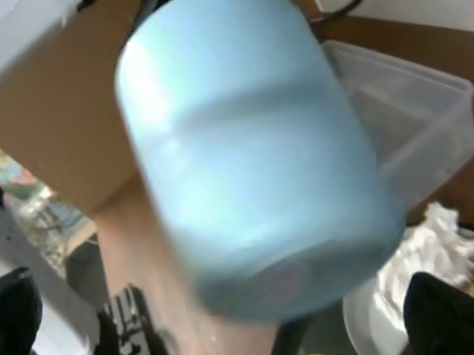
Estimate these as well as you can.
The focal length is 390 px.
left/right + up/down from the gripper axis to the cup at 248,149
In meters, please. 0.008 to the right; 0.022 up
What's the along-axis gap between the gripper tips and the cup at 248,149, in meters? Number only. 0.034
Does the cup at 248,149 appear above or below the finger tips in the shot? above
